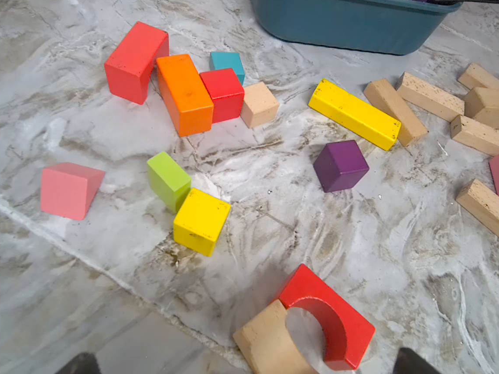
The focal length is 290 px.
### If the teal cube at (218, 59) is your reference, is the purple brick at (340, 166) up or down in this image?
Down.

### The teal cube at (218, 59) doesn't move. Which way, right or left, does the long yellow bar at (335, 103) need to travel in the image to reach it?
Left.

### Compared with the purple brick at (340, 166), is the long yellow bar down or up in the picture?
Up.

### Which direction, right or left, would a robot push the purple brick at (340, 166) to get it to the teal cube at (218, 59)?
Left.

